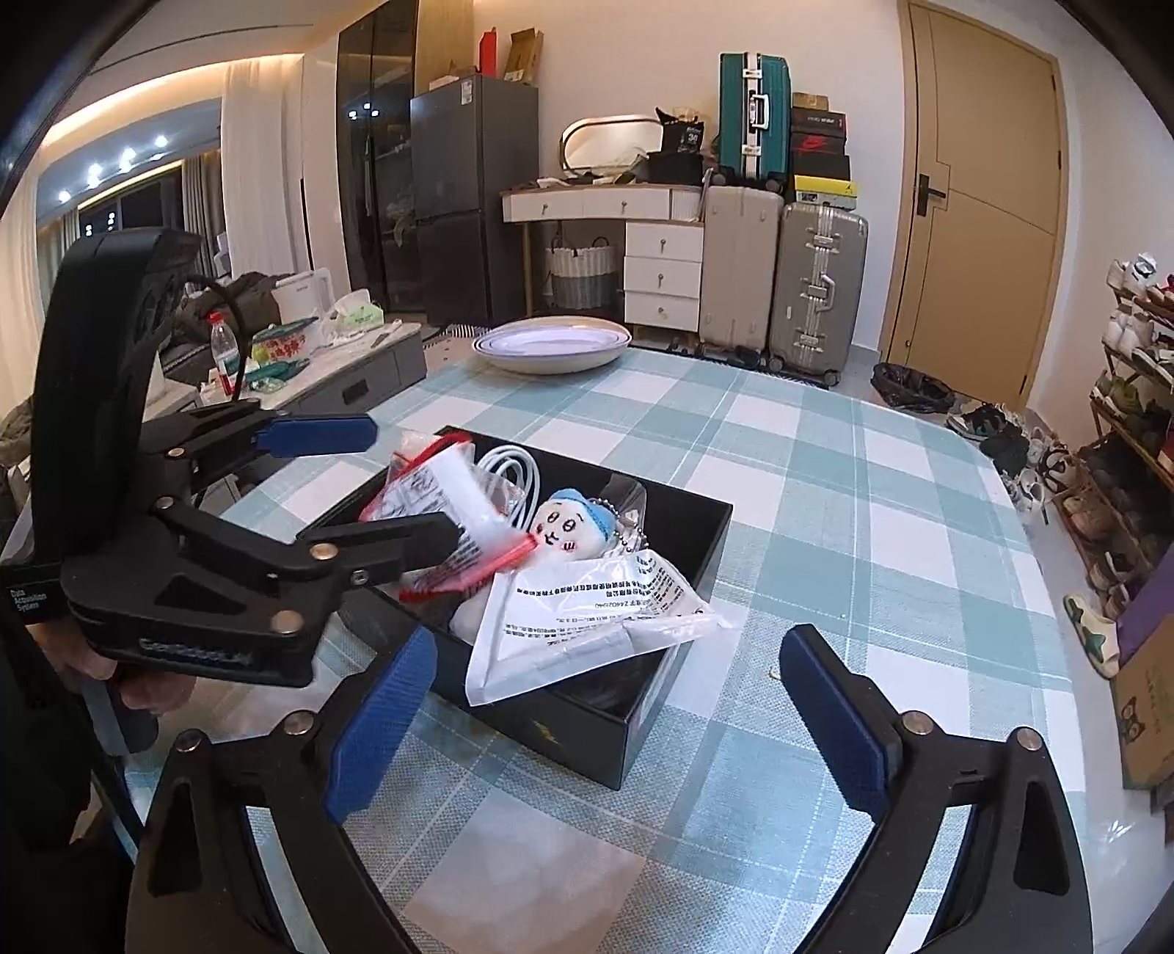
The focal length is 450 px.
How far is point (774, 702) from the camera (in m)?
0.20
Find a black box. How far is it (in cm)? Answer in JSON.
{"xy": [805, 164], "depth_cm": 127.6}
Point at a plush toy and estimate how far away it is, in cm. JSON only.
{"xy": [572, 528], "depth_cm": 18.2}
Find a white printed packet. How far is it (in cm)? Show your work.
Location: (556, 621)
Edges: (474, 644), (684, 579)
Size in the image = √((684 − 474)² + (644 − 579)²) = 220 px
Physical size ≈ 7.4 cm
Depth = focal length × physical size / size in the image = 450 × 7.4 / 220 = 15.1 cm
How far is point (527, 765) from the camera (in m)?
0.17
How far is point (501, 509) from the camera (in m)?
0.19
